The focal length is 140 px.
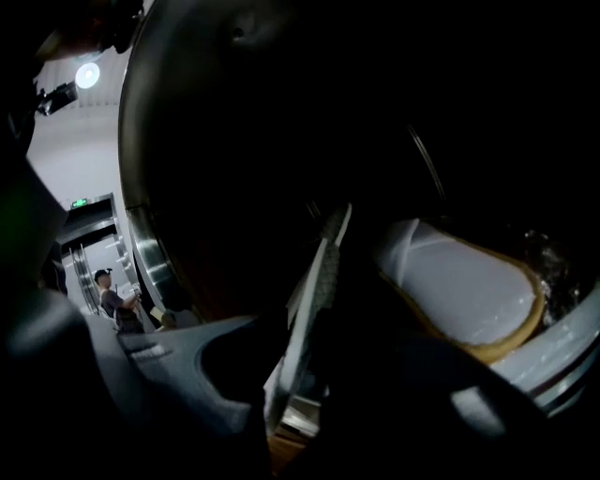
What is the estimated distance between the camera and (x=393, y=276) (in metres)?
0.14

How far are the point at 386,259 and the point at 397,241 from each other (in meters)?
0.03

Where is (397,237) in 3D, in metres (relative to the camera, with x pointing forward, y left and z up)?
(0.152, -0.117, 0.003)

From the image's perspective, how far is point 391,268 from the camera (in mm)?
142

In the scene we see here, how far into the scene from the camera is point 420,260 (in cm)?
11.5

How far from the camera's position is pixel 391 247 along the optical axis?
0.512ft

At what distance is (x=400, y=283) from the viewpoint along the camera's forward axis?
0.12 m

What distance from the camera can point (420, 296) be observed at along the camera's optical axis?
0.305 feet

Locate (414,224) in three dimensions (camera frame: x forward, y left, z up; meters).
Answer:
(0.136, -0.130, 0.018)

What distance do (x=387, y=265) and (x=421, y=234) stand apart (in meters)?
0.05

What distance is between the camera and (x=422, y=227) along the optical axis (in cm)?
14.4

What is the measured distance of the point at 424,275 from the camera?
0.334 ft

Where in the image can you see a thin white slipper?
(317,280)
